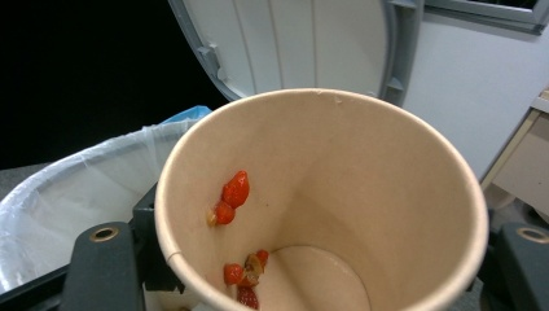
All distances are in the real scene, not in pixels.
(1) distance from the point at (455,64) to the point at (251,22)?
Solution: about 53.3 inches
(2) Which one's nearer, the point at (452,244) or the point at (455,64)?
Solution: the point at (452,244)
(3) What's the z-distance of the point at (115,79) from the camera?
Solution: about 30.0 inches
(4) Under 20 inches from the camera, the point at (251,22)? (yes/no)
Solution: yes
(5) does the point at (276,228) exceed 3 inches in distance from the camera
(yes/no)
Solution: yes
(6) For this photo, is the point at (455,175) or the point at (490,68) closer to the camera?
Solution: the point at (455,175)
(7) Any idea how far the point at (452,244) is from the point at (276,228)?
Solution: about 4.1 inches
